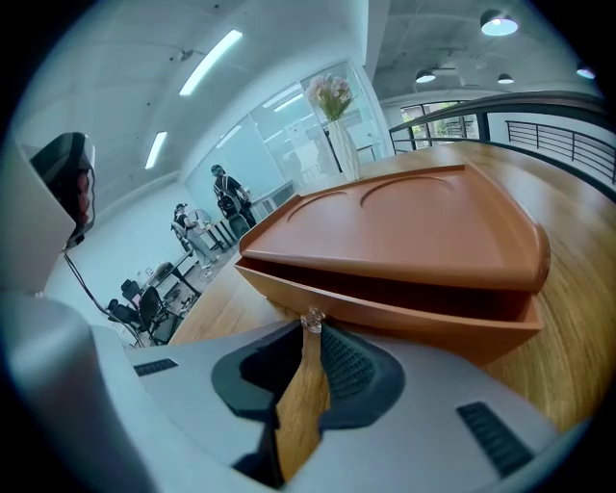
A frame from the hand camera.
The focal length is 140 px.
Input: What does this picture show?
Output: It shows a fisheye view of a gripper in front of an orange-brown box on a wooden table, with an office-like room behind.
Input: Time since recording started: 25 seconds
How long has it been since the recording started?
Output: It has been 25 seconds since the recording started.
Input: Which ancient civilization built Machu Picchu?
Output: The Inca
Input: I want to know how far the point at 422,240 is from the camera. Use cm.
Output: 6.4
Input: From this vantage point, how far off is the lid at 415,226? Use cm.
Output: 7.4
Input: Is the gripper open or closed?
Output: The gripper is partly open, with a gap between its fingers.
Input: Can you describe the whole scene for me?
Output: A gripper with dark fingertips reaches toward an orange-brown box with a drawer-like lower part, resting on a wooden table. A white vase of pale flowers stands behind the box. In the background is a bright office-like room with glass partitions, ceiling lights, desks, chairs and a couple of people.
